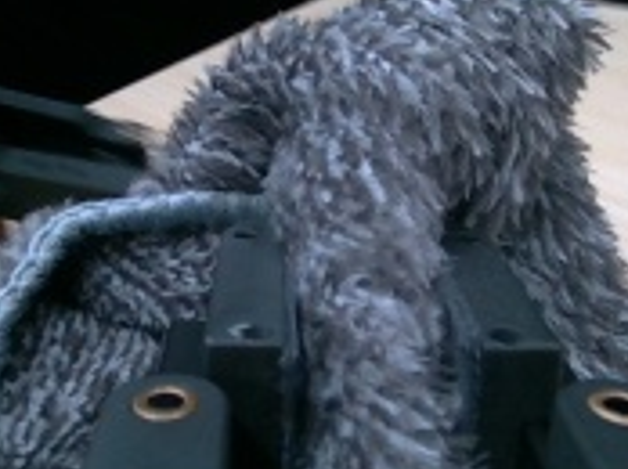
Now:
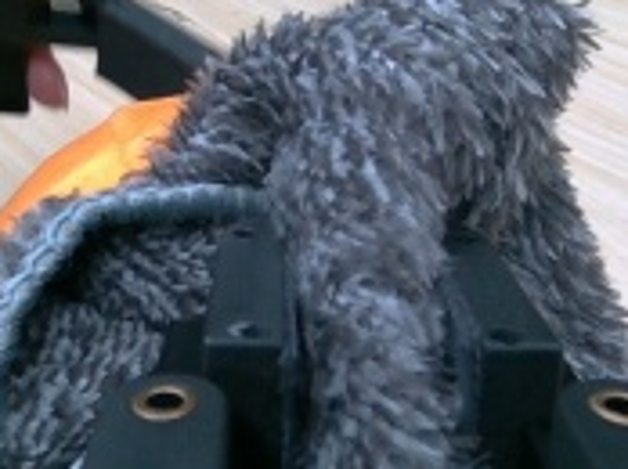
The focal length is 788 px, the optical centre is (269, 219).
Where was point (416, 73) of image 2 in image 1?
moved
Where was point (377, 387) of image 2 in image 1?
moved
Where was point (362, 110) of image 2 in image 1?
moved
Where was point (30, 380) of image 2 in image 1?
moved
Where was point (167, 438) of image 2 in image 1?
on the gripper
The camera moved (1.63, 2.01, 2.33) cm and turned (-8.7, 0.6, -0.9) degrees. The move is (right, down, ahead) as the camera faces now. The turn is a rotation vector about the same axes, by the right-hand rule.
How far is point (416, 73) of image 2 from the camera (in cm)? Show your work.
Match in image 1: it moved, so can't triangulate
Estimated depth ≈ 9.2 cm
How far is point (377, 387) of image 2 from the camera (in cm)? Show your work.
Match in image 1: it moved, so can't triangulate
Estimated depth ≈ 7.5 cm
